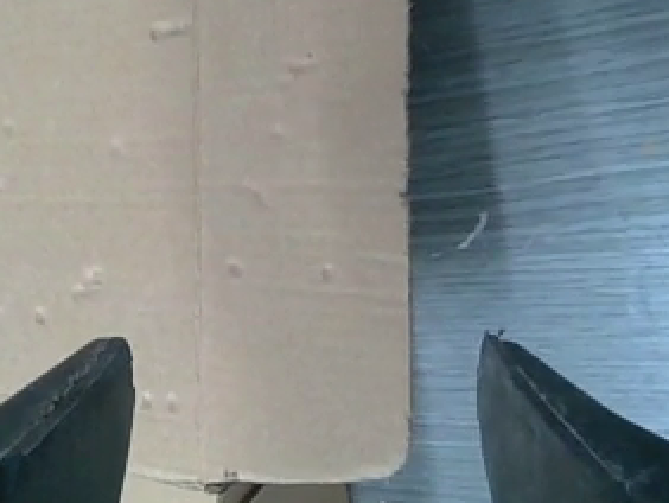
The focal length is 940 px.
Input: Camera-to-pixel (x=145, y=347) range? Roughly is fine.
Output: Pixel (x=145, y=347) sits about 0.23 m away.
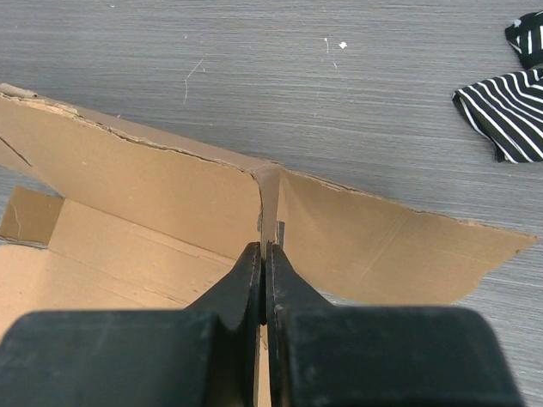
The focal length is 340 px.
Input: Camera-to-pixel (x=50, y=68) range? Roughly is fine.
Output: Pixel (x=50, y=68) sits about 0.41 m away.
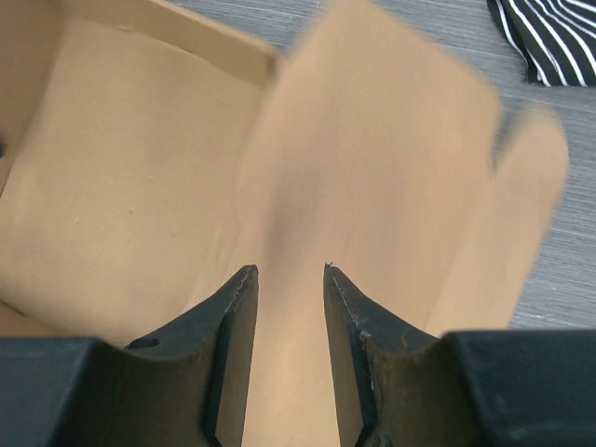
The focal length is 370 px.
Input: Camera-to-pixel (x=527, y=245) range? Roughly is fine.
Output: Pixel (x=527, y=245) sits about 0.29 m away.
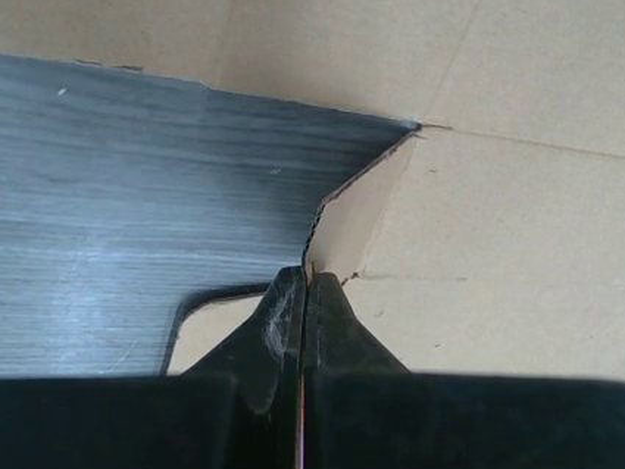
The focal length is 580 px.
Input: Camera-to-pixel (x=434, y=249) range? Roughly is fine.
Output: Pixel (x=434, y=249) sits about 0.20 m away.
